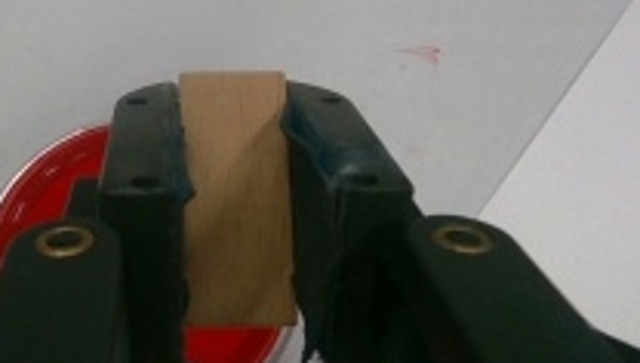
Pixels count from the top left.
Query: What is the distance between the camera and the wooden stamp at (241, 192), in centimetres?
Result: 9.7 centimetres, roughly.
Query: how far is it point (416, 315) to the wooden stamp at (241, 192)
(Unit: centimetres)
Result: Just about 3.3 centimetres.
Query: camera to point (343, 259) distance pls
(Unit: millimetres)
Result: About 84 millimetres.
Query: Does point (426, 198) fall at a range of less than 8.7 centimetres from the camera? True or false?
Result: False.
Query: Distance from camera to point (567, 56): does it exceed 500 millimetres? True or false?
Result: False.
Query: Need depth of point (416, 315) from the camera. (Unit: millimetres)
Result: Around 76 millimetres.
